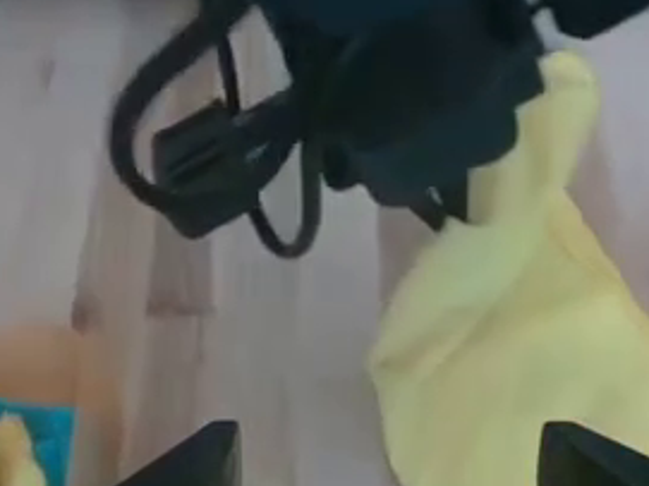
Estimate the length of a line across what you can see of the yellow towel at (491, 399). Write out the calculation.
Real span ≈ 14.7 cm
Opposite edges: (388, 451), (647, 321)
Span in pixels = √((647 - 388)² + (451 - 321)²) = 290 px
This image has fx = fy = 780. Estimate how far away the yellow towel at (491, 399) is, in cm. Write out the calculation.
Depth = focal length × real span / span in pixels = 780 × 14.7 / 290 = 39.5 cm
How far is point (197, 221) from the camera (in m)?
0.265
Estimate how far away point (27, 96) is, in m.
0.523
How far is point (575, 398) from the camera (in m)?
0.380
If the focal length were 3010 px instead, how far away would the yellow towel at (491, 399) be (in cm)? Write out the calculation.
Depth = focal length × real span / span in pixels = 3010 × 14.7 / 290 = 152.6 cm
